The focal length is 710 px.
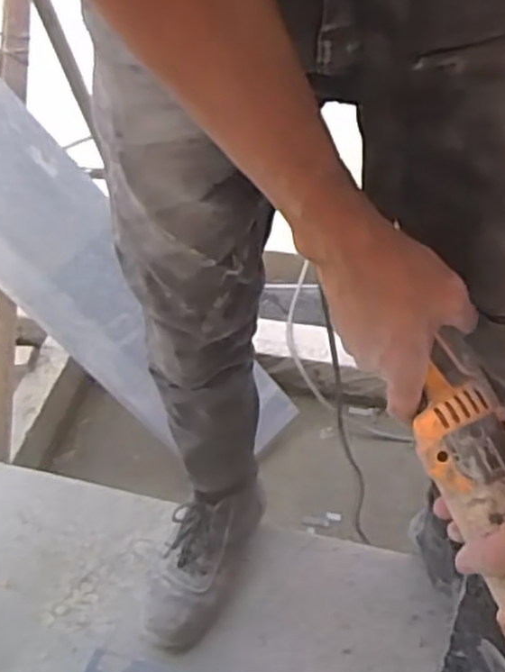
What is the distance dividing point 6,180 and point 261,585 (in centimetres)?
113.1

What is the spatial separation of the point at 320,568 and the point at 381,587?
0.093m

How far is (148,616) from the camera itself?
95.2 centimetres

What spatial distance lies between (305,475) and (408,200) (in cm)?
158.1

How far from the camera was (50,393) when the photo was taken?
2.112m

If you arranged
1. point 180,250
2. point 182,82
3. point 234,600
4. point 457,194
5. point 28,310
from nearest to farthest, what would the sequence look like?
point 182,82 < point 457,194 < point 180,250 < point 234,600 < point 28,310

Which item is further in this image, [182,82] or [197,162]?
[197,162]

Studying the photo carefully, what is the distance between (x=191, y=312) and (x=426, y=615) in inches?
24.00

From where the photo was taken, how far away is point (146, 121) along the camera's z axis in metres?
0.533

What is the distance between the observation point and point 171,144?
53.9 centimetres

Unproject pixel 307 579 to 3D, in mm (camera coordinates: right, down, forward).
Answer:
(81, 361, 1022)

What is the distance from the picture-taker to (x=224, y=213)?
59.1cm

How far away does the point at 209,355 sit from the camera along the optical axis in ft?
2.237

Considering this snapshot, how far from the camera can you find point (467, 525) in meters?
0.478

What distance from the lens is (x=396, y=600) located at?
0.988 metres

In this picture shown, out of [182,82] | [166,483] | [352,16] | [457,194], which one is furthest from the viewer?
[166,483]

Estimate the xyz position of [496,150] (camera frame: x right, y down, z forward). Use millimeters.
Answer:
(164, -123, 496)

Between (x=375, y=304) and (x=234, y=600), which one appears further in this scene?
(x=234, y=600)

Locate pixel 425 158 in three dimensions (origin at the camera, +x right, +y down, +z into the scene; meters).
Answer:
(0.119, -0.121, 0.507)

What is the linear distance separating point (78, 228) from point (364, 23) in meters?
1.420

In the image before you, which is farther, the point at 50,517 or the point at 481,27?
the point at 50,517

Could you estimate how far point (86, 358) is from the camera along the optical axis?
1.793 metres

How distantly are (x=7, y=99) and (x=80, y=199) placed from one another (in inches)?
10.31
